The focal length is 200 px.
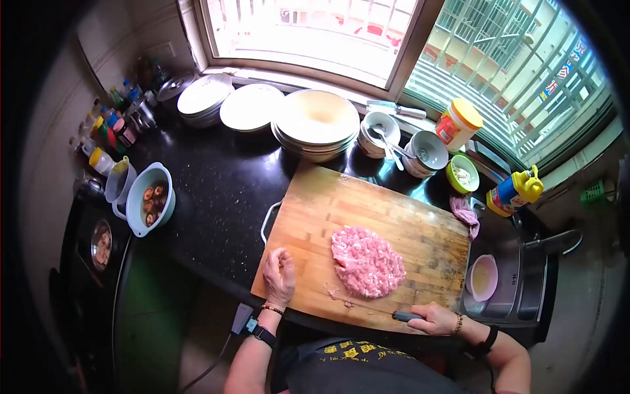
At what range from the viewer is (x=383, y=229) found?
483mm

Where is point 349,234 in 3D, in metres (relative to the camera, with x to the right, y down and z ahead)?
(0.054, 0.065, 0.458)

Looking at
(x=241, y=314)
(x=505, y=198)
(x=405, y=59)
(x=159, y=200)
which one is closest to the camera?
(x=241, y=314)

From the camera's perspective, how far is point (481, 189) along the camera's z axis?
558 mm

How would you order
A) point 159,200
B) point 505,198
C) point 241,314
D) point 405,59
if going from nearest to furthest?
1. point 241,314
2. point 405,59
3. point 159,200
4. point 505,198

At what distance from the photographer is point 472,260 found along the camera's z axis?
679 mm

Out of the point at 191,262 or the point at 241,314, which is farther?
the point at 191,262

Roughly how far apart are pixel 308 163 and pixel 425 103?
414 millimetres

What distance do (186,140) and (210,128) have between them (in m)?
0.10

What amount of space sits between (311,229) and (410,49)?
1.705 ft

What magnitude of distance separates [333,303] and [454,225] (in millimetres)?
408

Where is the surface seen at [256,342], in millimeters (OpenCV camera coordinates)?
(-125, 245, 284)

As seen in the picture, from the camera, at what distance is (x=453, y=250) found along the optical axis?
480 mm

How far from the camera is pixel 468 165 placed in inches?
20.06

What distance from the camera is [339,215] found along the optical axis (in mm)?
484

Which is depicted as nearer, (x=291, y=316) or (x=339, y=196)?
(x=291, y=316)

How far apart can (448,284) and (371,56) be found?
0.93 meters

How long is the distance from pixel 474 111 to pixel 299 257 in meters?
0.62

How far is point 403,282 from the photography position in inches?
17.39

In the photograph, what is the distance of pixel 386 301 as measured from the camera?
0.43 metres

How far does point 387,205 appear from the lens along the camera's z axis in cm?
50.4

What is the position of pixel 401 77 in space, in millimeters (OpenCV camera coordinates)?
(209, -358, 450)
